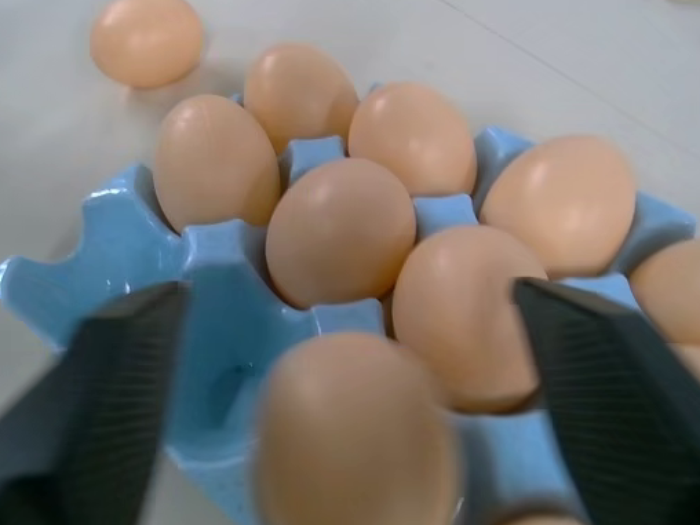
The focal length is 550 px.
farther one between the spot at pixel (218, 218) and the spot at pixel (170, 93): The spot at pixel (170, 93)
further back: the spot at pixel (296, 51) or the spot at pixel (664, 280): The spot at pixel (296, 51)
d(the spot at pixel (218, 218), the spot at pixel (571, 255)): 4.2 inches
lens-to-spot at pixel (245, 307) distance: 6.1 inches
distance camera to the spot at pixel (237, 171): 6.8 inches
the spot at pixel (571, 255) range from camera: 6.4 inches
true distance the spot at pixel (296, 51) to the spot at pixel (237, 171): 2.3 inches
